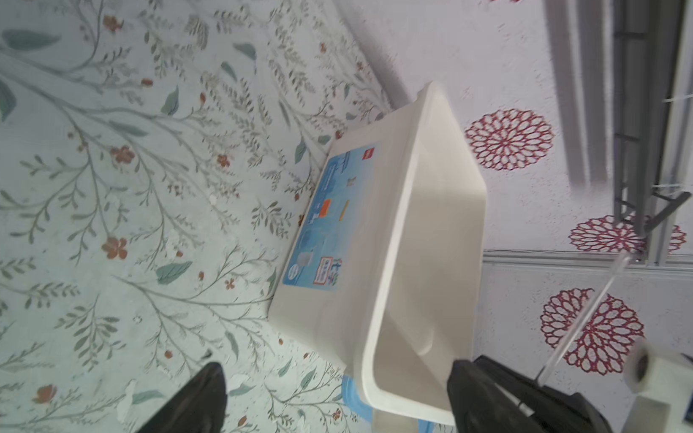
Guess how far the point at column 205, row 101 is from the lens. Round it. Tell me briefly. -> 0.30 meters.
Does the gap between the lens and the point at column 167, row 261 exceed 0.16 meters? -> yep
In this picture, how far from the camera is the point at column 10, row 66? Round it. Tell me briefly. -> 0.20 meters, roughly.
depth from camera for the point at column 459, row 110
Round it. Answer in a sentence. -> It's 0.60 meters away.
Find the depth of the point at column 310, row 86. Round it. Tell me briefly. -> About 0.42 meters from the camera.
